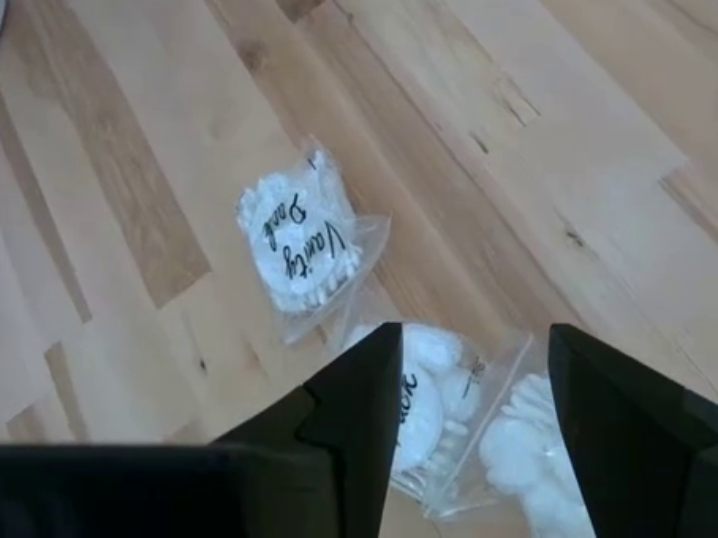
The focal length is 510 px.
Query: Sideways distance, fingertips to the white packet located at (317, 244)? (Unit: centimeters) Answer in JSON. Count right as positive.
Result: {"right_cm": -7.2}
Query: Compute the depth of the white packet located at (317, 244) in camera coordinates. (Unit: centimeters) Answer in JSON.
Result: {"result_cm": 27.9}
